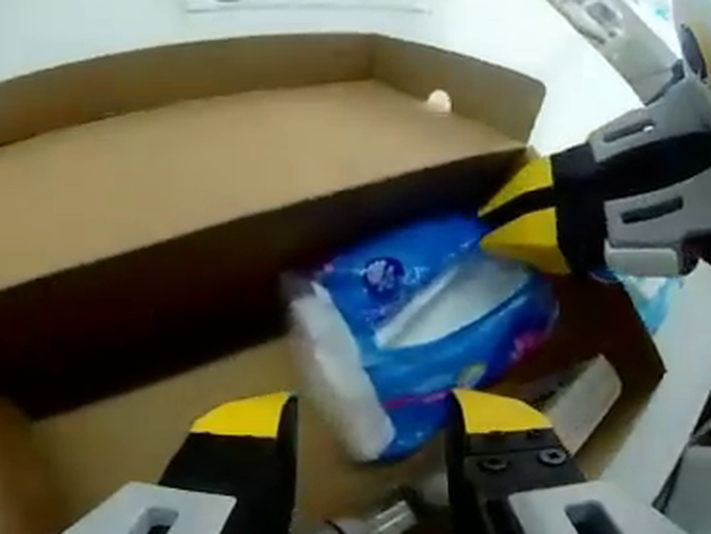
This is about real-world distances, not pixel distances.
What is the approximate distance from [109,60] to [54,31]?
15.1cm

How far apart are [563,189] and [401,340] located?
0.100 meters

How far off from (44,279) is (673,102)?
252mm

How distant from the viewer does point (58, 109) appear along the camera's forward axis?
179mm

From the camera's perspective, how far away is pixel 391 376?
165 mm

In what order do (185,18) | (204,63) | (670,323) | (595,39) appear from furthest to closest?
(595,39)
(670,323)
(185,18)
(204,63)

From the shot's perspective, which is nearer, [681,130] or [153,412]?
[681,130]

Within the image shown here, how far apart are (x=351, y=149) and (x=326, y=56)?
132 mm

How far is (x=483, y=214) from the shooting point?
0.198 m

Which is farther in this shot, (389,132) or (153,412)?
(389,132)

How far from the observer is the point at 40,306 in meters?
0.106

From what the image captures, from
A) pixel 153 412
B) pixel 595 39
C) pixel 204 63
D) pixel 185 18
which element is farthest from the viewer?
pixel 595 39

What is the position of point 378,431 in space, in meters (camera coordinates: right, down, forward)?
(0.009, 0.074, 0.170)

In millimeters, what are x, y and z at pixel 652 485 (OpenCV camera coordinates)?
(242, 195, 231)

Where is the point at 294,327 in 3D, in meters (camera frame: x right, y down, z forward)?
(-0.029, 0.029, 0.191)

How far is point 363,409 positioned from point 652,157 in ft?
0.554

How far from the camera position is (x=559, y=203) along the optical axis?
162mm

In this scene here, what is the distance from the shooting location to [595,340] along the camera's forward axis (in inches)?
7.63

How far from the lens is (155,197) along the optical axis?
5.25 inches

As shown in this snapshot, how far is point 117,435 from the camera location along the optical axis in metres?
0.155

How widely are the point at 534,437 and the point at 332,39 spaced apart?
0.274 meters

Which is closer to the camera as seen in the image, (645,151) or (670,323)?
(645,151)

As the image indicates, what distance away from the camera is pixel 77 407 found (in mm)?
153
